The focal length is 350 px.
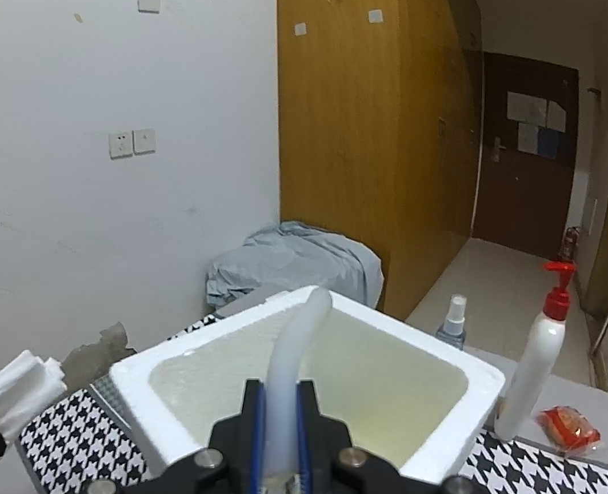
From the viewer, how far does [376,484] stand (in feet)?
0.195

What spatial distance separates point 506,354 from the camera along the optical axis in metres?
1.632

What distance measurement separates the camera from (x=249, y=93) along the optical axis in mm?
1405

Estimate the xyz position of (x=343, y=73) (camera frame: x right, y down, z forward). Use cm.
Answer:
(17.3, -73.6, 134.9)

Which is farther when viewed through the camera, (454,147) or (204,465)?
(454,147)

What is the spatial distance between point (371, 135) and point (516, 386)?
1.231 m

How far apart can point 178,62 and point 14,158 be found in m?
0.658

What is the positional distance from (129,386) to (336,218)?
4.750 feet

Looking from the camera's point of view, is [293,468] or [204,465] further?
[293,468]

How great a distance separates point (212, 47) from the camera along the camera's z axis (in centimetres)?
118.8

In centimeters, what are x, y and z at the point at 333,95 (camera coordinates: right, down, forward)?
(13.3, -65.3, 140.5)

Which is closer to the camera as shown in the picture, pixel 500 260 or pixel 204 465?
pixel 204 465

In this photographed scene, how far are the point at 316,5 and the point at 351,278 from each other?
1217mm

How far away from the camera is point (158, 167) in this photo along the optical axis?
1.134 meters

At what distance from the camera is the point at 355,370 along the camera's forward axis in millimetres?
251

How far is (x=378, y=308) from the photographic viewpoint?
1.581 metres

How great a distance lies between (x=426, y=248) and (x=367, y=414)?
187.2 cm

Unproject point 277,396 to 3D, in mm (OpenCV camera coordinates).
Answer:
(-9, 50, 110)

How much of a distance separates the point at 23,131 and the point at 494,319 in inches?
97.87

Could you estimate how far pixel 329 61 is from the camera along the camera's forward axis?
4.463 ft

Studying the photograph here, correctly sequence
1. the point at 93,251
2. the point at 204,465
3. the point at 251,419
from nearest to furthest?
the point at 204,465 → the point at 251,419 → the point at 93,251

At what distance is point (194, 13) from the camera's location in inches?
42.27

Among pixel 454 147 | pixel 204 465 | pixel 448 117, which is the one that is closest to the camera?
pixel 204 465
